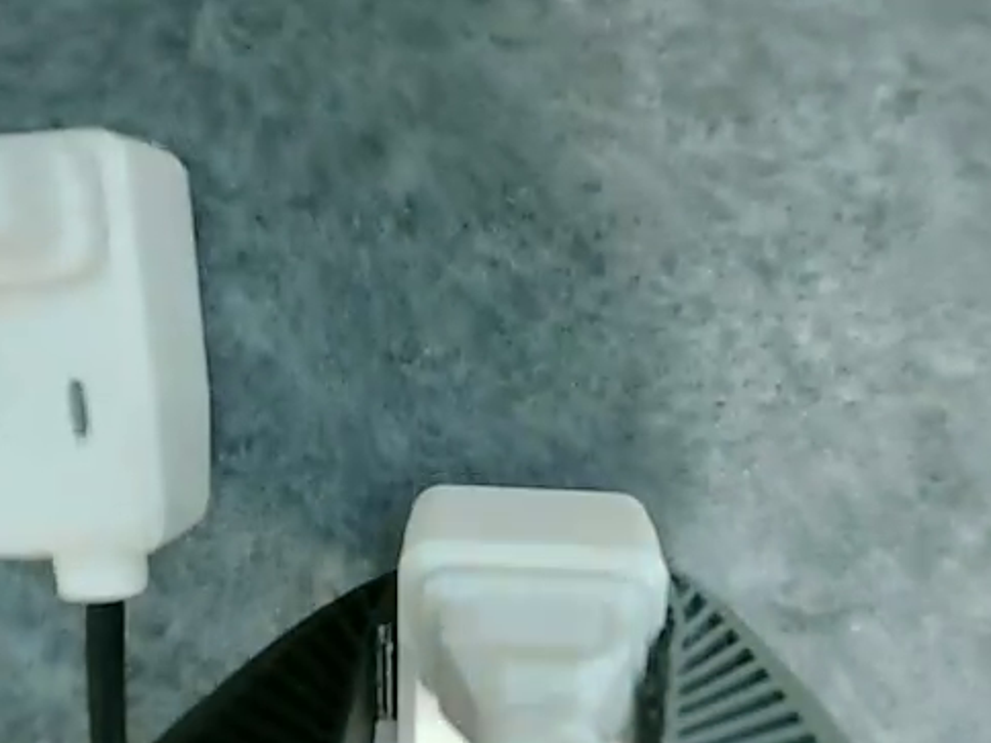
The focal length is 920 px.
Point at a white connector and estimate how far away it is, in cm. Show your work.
Position in the image: (39, 254)
Endpoints: (16, 136), (16, 557)
Size in the image = 557 − 136 = 421 px
Real size ≈ 6.1 cm
Distance = focal length × real size / size in the image = 920 × 6.1 / 421 = 13.3 cm
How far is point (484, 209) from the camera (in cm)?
15.2
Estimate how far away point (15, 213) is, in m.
0.12
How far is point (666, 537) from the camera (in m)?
0.16
